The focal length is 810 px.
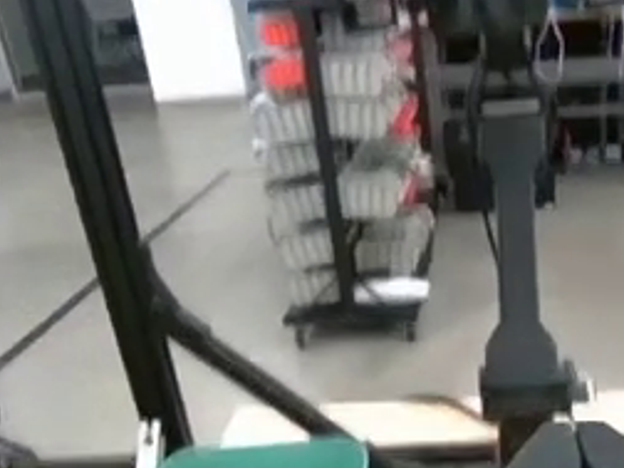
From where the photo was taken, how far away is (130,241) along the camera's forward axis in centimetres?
76.3

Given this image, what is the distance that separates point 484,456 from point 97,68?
509 mm

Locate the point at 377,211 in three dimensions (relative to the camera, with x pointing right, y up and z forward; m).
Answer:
(0.230, 0.075, 2.773)

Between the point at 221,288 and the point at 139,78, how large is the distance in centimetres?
318.9

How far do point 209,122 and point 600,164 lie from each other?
2.829 metres

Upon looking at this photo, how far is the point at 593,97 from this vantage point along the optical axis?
12.691ft

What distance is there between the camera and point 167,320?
767mm

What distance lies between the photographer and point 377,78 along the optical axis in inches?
101.39

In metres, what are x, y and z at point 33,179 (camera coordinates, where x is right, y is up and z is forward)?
(-1.524, 0.288, 5.021)

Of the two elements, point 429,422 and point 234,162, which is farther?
point 234,162

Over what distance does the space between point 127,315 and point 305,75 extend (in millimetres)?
1891

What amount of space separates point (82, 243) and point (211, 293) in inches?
41.38

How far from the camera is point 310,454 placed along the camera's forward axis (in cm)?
76.0

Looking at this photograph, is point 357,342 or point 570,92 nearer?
point 357,342

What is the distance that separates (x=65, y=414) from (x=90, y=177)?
2112 millimetres

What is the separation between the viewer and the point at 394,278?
2854 millimetres

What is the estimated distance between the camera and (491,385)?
28.84 inches

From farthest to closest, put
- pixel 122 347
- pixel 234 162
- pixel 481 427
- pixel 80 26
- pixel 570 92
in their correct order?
pixel 234 162, pixel 570 92, pixel 481 427, pixel 122 347, pixel 80 26

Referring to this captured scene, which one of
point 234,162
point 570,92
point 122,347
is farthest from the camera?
point 234,162

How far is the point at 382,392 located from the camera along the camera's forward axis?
2.400m

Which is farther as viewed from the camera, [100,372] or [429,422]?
[100,372]

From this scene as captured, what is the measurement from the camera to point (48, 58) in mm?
728

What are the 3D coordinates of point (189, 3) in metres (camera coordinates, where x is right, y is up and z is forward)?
(-0.755, 1.494, 5.731)
